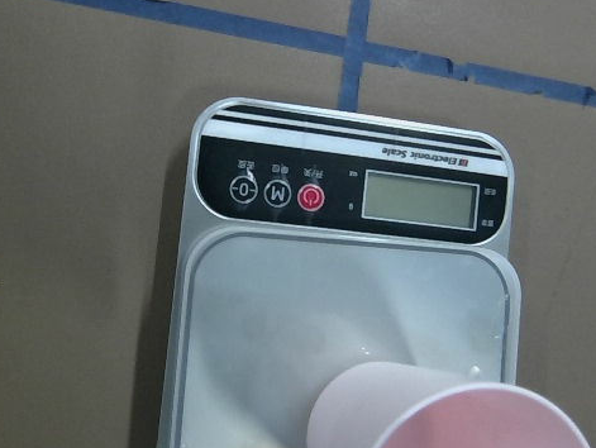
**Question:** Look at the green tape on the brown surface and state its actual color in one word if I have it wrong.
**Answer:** Blue

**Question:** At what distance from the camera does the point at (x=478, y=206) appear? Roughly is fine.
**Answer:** Around 11 in.

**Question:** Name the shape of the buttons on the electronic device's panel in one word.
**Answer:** Round

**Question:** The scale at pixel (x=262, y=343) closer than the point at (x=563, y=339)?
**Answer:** yes

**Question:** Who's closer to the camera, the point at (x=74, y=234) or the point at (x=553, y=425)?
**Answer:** The point at (x=553, y=425) is closer.

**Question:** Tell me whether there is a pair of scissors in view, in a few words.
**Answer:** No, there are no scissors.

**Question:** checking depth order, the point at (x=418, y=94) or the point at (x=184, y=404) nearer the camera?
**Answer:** The point at (x=184, y=404) is nearer the lens.

